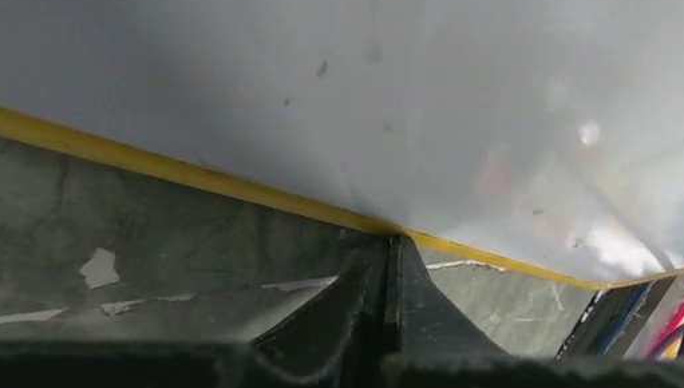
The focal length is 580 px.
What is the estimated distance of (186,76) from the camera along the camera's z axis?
9.1 cm

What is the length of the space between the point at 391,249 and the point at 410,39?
4.8 centimetres

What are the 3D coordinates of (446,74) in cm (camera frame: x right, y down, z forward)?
(2.1, -2.4, 11.5)

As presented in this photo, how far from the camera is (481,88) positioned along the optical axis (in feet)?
0.399

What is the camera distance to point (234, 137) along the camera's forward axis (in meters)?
0.104

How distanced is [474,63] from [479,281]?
0.105 meters

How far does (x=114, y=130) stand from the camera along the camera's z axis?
3.60 inches

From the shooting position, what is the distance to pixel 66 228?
9.8 centimetres

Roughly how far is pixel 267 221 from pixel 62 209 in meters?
0.039

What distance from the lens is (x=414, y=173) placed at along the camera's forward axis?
136mm

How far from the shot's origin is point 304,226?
0.131 m

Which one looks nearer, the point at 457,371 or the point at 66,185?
the point at 457,371

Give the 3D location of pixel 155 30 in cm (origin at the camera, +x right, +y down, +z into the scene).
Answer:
(-2.6, -2.3, 8.4)

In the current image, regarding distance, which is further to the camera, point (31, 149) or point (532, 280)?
point (532, 280)

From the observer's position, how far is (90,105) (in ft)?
0.286

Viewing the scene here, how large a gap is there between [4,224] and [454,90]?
8.2 centimetres

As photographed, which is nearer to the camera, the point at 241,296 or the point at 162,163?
the point at 162,163

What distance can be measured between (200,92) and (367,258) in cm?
4.8

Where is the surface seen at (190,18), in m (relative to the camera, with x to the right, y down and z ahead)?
(-0.021, -0.025, 0.085)

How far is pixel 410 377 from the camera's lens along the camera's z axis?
3.3cm

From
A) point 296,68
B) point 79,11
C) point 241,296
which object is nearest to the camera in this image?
point 79,11

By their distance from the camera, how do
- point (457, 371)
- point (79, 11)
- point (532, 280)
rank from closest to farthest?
point (457, 371) < point (79, 11) < point (532, 280)

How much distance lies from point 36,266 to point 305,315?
44 millimetres
